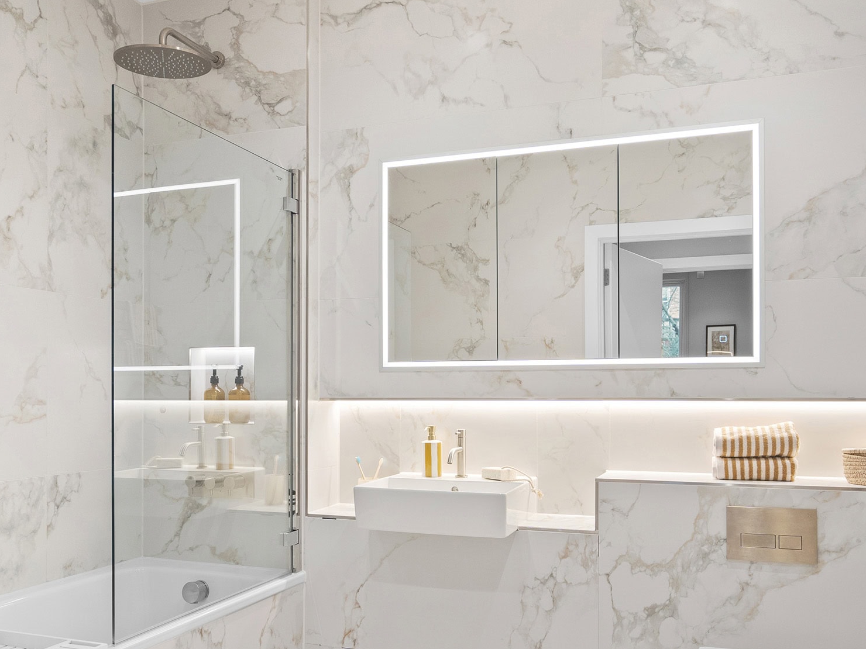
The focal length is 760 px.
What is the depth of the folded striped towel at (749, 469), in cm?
228.3
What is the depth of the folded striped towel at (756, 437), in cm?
229.5
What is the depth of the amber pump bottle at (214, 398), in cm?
229.3
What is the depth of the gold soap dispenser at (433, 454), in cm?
274.0
